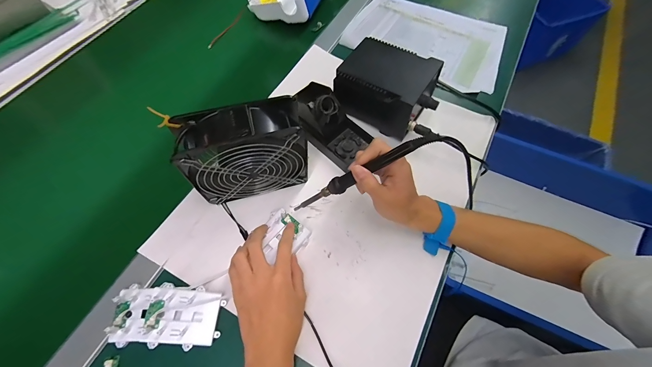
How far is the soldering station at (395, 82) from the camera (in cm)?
48.5
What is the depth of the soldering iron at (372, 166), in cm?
34.6
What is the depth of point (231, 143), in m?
0.35
